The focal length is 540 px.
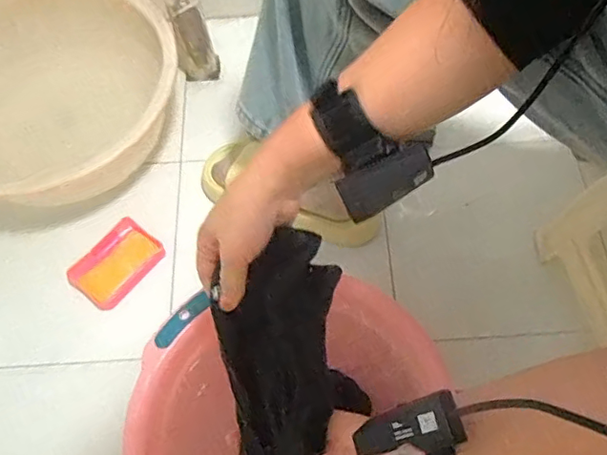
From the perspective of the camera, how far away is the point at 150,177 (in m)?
0.83

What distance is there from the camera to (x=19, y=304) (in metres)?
0.75

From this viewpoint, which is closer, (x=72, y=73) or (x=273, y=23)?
(x=273, y=23)

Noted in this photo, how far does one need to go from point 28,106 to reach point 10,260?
224mm

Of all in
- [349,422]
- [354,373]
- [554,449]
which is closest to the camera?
[554,449]

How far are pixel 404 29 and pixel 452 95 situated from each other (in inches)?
2.22

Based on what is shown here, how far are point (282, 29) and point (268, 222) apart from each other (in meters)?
0.24

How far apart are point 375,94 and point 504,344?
0.45 m

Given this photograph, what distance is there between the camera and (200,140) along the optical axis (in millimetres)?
881

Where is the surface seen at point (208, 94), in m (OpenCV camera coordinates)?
(-0.154, -0.216, 0.901)

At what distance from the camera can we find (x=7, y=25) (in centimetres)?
83.4

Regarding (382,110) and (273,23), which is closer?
(382,110)

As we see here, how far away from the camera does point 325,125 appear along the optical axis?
38.6cm

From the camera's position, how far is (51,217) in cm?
79.4

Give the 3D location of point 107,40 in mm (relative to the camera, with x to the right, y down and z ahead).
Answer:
(-307, -294, 877)

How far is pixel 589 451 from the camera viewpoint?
290mm

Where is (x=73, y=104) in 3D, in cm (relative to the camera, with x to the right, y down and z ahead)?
(-34.3, -18.3, 83.2)

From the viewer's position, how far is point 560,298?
704mm

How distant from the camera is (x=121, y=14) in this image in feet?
2.88

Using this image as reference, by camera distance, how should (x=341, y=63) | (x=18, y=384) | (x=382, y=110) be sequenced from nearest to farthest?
1. (x=382, y=110)
2. (x=341, y=63)
3. (x=18, y=384)

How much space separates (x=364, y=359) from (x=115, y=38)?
63.7 centimetres

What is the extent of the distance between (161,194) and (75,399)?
0.31 metres

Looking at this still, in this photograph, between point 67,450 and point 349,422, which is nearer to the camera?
point 349,422
